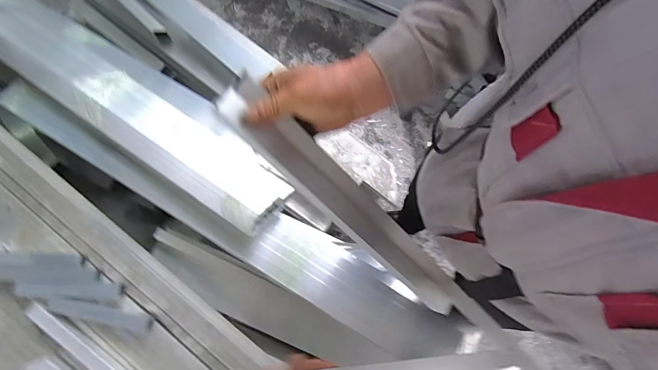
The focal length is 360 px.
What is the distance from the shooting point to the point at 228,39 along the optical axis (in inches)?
39.12

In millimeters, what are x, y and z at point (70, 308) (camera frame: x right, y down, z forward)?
(-472, 226, 655)

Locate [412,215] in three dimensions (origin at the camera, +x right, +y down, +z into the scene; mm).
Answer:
(280, 104, 1210)

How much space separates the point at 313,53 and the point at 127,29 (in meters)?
0.689

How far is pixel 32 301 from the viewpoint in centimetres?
66.1

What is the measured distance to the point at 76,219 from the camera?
708 millimetres

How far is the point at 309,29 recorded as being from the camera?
1510mm

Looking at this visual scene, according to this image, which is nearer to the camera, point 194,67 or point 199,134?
point 199,134

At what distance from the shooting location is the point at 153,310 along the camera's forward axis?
2.207 ft

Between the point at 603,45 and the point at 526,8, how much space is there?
2.94 inches

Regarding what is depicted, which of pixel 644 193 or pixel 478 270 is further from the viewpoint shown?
pixel 478 270

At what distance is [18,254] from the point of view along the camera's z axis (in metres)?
0.683

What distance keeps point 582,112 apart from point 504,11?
0.384 ft

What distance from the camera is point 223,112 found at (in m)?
0.358

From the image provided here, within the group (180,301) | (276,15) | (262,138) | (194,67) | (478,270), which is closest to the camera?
(262,138)

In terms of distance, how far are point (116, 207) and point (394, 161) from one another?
36.47 inches

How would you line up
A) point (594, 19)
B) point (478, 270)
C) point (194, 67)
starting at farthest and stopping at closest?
1. point (194, 67)
2. point (478, 270)
3. point (594, 19)

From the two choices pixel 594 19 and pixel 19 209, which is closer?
pixel 594 19

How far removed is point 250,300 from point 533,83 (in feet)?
2.515

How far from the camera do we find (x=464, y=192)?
41.6 cm

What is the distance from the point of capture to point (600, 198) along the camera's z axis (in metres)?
0.189

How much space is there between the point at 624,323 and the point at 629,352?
0.016 metres

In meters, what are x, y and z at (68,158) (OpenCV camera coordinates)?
(-0.643, -0.065, 0.885)
